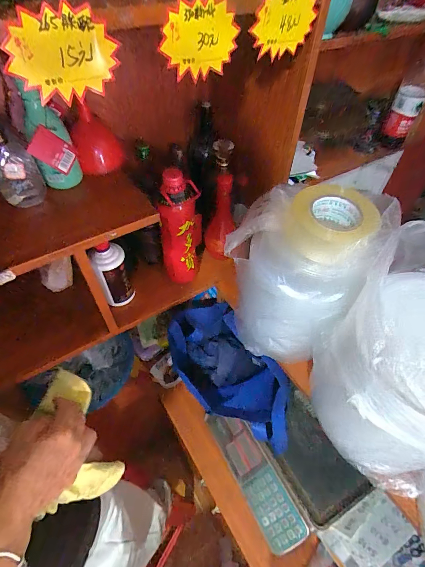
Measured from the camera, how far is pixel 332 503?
64.0 centimetres

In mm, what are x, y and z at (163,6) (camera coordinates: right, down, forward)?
(-55, -312, 342)

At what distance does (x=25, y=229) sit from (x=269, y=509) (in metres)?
0.795

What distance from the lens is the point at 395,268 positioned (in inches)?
18.79

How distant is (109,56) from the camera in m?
0.333

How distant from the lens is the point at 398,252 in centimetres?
46.3

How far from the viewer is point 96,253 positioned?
61.0cm

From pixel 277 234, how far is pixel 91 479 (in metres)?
0.447

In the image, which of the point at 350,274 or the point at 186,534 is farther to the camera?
the point at 186,534

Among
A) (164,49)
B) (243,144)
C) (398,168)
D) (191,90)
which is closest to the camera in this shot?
(164,49)

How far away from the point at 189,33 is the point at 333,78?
0.501 metres

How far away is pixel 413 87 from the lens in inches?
32.56

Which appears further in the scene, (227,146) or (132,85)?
(227,146)

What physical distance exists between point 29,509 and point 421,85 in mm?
1186

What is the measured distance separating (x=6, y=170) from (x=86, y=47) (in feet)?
0.843

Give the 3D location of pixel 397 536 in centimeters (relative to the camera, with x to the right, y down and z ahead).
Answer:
(37.4, 51.0, 61.4)

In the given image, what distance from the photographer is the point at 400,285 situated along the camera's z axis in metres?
0.445

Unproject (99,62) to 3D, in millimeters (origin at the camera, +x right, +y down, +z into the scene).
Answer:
(-125, -244, 335)

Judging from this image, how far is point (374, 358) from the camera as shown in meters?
0.351

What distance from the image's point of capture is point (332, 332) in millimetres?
505

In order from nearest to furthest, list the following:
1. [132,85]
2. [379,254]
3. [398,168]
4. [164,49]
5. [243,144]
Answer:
[164,49] → [379,254] → [132,85] → [243,144] → [398,168]

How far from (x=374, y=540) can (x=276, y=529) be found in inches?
7.74

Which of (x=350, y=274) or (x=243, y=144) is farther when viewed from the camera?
(x=243, y=144)
